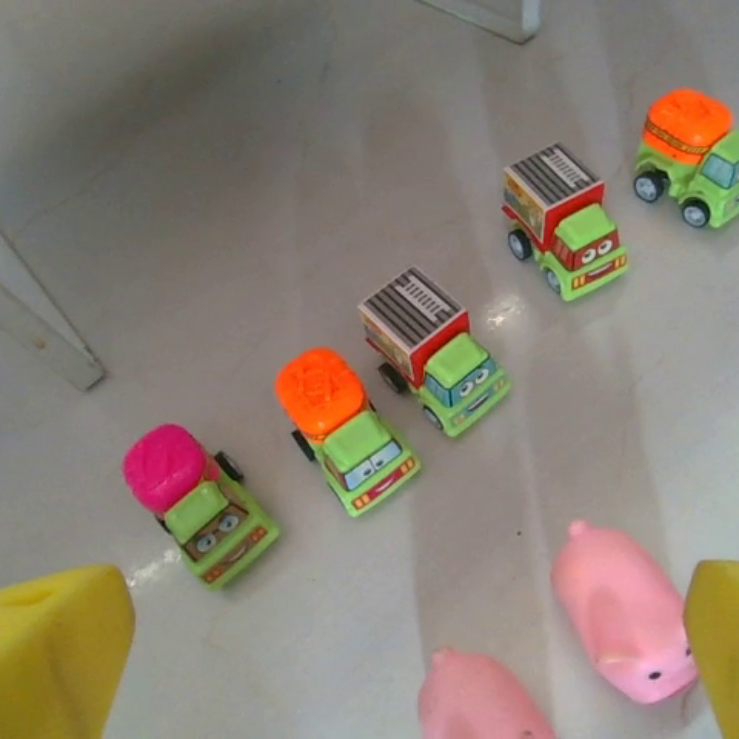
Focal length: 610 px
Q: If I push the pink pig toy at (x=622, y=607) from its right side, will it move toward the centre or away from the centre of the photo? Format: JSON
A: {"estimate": "toward the centre"}
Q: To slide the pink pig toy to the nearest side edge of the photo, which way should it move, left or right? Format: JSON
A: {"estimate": "right"}
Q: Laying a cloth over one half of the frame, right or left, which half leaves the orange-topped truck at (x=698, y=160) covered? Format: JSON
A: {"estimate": "right"}
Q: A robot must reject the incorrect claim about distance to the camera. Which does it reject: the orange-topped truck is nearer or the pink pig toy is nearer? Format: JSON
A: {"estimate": "the orange-topped truck is nearer"}
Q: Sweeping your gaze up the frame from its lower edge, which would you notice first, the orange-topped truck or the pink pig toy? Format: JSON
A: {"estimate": "the pink pig toy"}
